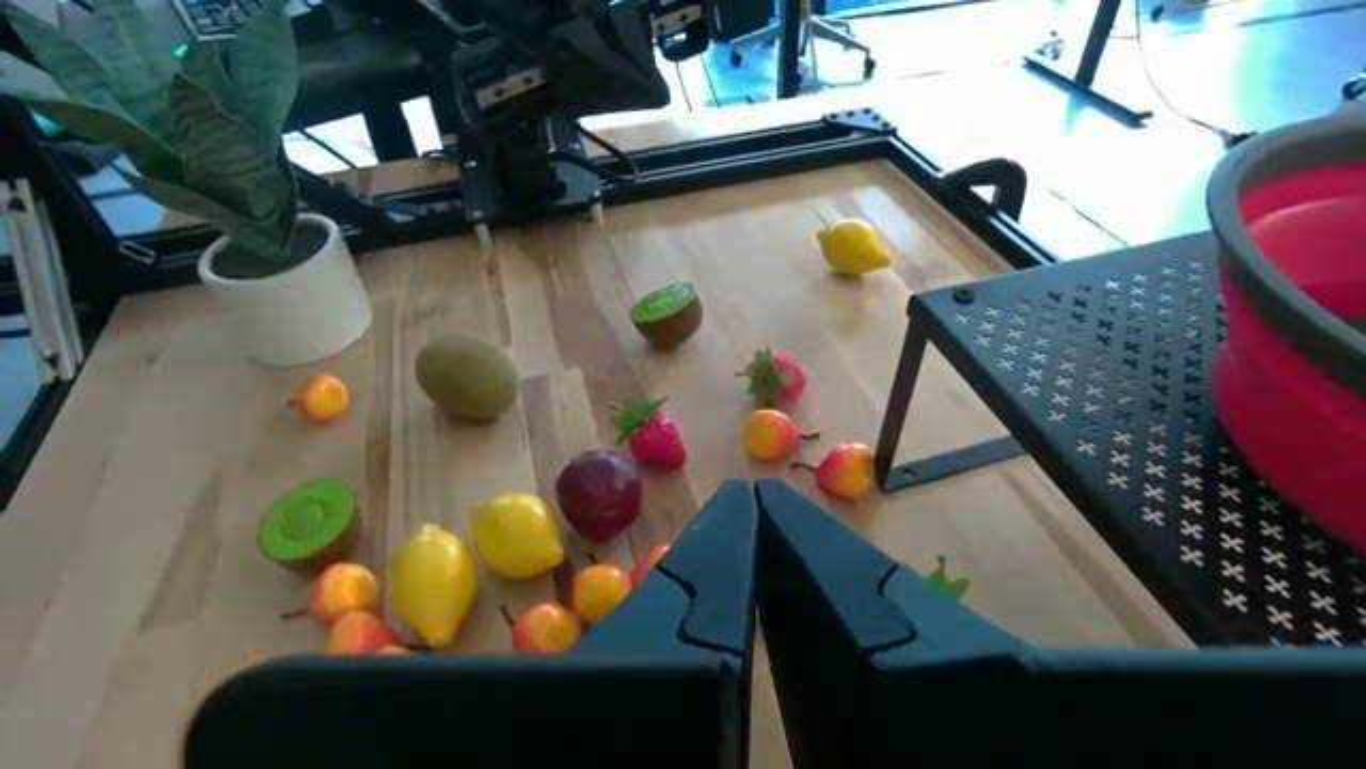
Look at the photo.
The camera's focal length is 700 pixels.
- Ignore everything else; how wide is the fruit at pixel 519,547?
- About 4 cm, judging by the image.
- Estimate how far from the lens the kiwi at pixel 310,524 is.
- Around 37 cm.
